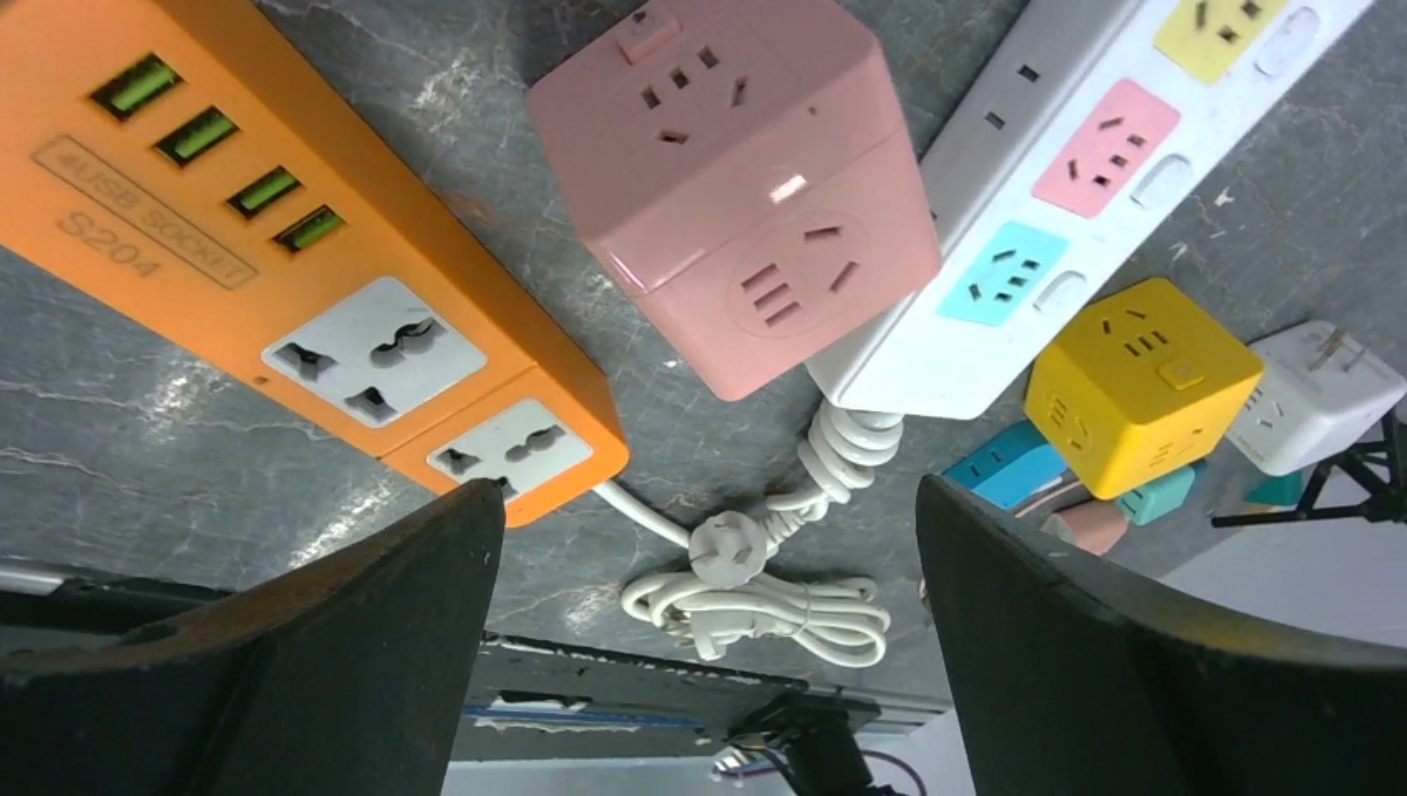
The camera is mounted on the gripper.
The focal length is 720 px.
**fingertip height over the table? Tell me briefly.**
I'd estimate 79 mm.

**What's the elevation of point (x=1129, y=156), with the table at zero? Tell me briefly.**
Its height is 30 mm.

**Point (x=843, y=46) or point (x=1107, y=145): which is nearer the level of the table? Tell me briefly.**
Point (x=1107, y=145) is lower.

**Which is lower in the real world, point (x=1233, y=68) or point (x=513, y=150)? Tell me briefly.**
It's point (x=513, y=150).

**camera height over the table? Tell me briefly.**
It's 157 mm up.

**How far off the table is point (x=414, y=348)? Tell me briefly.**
It's 30 mm up.

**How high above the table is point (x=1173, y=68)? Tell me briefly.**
It's 31 mm up.

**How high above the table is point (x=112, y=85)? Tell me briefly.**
It's 29 mm up.

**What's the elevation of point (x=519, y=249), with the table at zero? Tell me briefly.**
Its height is 0 mm.

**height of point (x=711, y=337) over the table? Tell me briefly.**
Its height is 60 mm.

